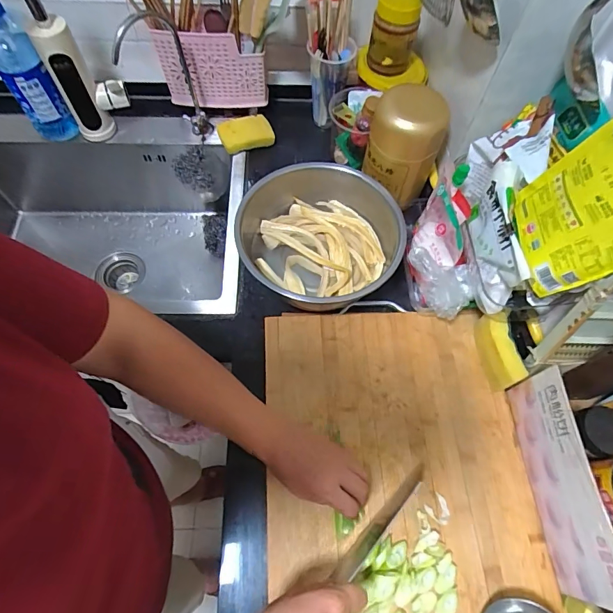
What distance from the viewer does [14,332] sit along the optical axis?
0.253 m

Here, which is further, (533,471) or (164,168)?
(164,168)

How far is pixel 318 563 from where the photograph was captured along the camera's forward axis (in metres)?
0.471

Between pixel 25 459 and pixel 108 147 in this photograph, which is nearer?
pixel 25 459

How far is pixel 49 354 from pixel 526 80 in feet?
2.000

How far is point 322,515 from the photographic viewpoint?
492mm

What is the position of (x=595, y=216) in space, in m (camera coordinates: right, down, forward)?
(0.299, -0.093, 0.411)

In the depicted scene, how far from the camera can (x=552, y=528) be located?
463mm

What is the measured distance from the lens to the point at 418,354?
58.3cm

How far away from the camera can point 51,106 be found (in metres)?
0.688

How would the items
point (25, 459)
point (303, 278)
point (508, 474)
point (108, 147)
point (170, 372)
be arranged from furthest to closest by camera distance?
point (108, 147) → point (303, 278) → point (508, 474) → point (170, 372) → point (25, 459)

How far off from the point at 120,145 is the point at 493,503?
2.805ft

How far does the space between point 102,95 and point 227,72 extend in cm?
22.3

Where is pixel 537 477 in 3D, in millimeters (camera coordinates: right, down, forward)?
(284, 210, 487)

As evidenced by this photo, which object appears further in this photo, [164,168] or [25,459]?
[164,168]

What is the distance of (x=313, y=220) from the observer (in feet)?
2.129

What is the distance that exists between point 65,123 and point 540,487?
95.7 cm

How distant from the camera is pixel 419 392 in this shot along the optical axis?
1.839ft

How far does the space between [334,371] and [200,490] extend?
76.9 cm

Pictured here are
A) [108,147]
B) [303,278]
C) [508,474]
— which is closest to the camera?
[508,474]

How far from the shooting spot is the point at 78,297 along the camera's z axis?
31.2cm

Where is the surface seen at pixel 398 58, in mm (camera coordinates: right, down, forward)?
(147, -400, 638)

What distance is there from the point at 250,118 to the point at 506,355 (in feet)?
1.939
